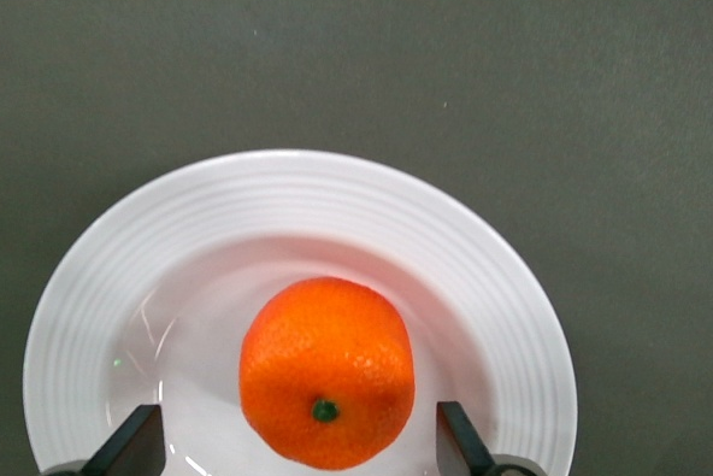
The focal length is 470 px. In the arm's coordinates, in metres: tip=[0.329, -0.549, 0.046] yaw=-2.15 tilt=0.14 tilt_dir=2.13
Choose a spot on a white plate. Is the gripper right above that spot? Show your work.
White plate: pixel (100, 301)
Where the gripper would land: (301, 433)
Error right in the image ≈ -0.081 m
Error up in the image ≈ 0.041 m
Image right, in the arm's axes = (cos(yaw), sin(yaw)) = (cos(-2.15), sin(-2.15)) = (-0.547, -0.837)
Image up, in the arm's axes = (-sin(yaw), cos(yaw)) = (0.837, -0.547)
Move = error right × image right + error up × image up = -0.081 × (-0.547, -0.837) + 0.041 × (0.837, -0.547) = (0.079, 0.045) m
Target = tip + move = (0.329, -0.549) + (0.079, 0.045) = (0.408, -0.504) m
Length of the move = √(0.079² + 0.045²) = 0.091 m
Lined up (within 0.02 m)? 0.091 ≥ 0.02, so no
